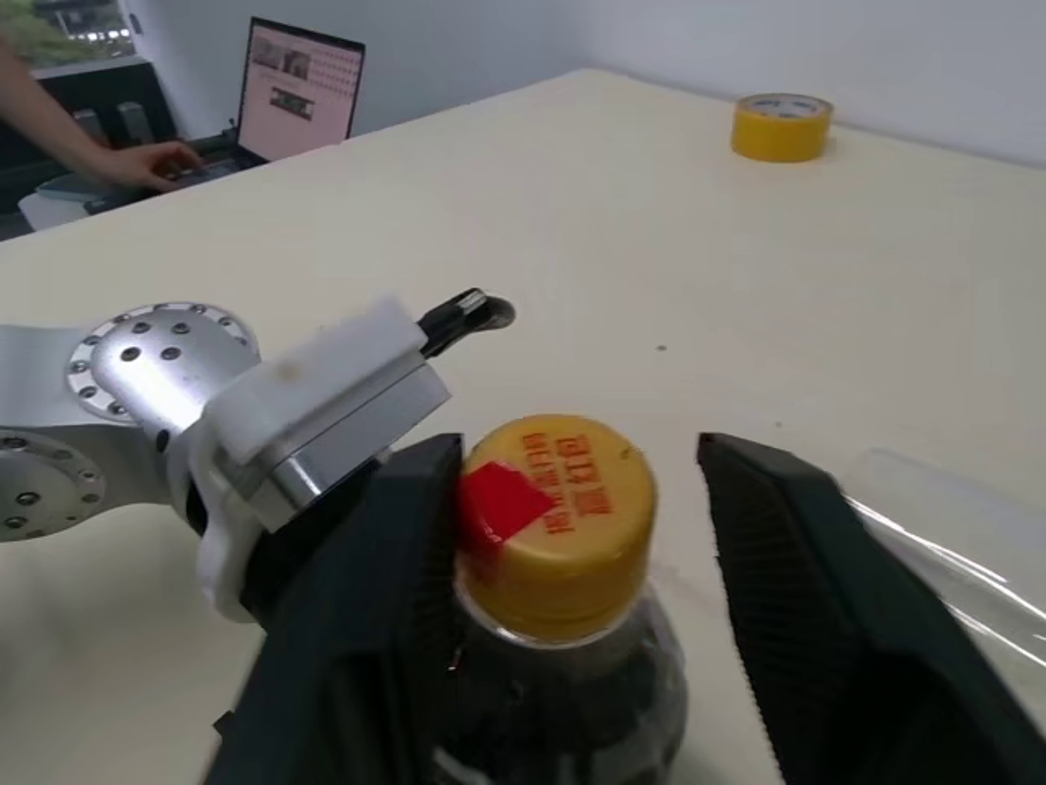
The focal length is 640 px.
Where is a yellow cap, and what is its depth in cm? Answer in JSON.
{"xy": [564, 571], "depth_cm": 8.2}
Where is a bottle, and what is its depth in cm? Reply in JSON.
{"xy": [567, 686], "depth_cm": 10.3}
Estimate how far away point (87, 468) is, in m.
0.194
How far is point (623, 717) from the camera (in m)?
0.109
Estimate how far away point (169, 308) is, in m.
0.211
